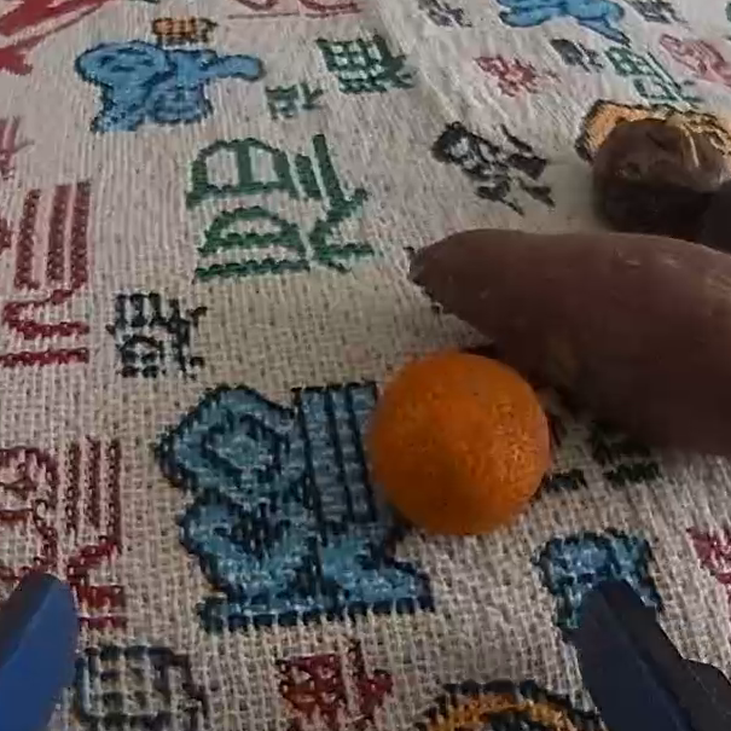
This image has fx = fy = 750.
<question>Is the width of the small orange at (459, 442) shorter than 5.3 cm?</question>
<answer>yes</answer>
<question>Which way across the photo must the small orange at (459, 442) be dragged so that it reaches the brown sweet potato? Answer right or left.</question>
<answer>right</answer>
